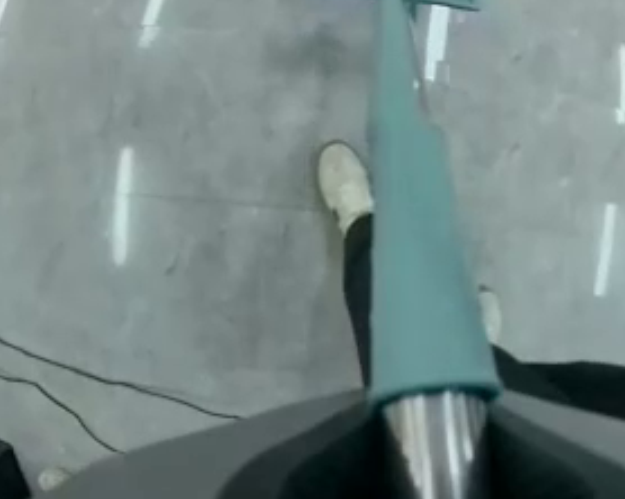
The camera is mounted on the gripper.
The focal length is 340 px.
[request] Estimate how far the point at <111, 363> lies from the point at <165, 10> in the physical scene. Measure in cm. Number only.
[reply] 79.0
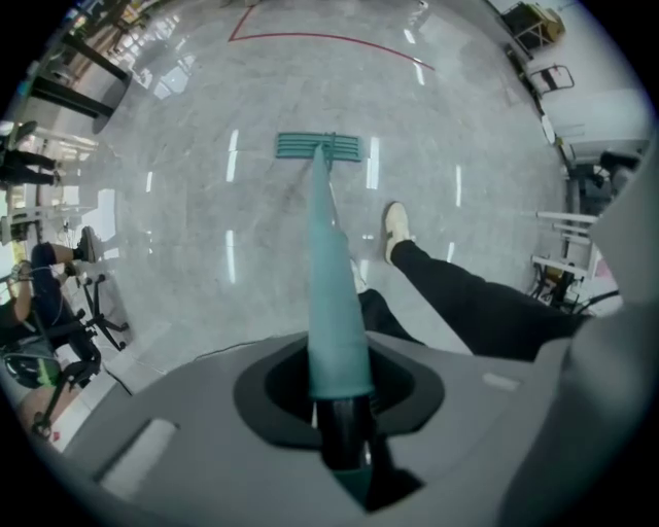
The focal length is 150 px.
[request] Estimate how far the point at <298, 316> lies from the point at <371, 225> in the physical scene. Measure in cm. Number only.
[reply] 49.5
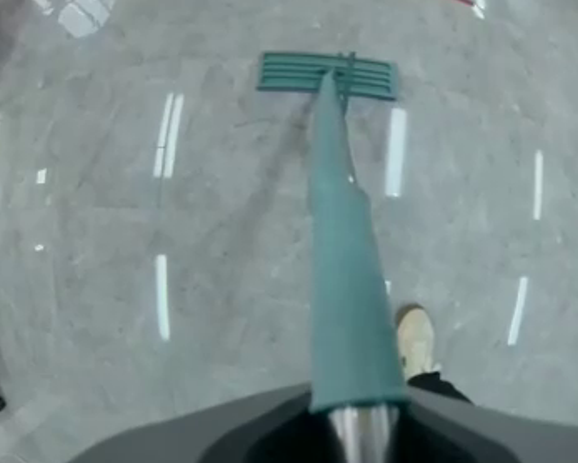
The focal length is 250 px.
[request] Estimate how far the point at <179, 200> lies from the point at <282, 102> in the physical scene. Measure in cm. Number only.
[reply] 32.0
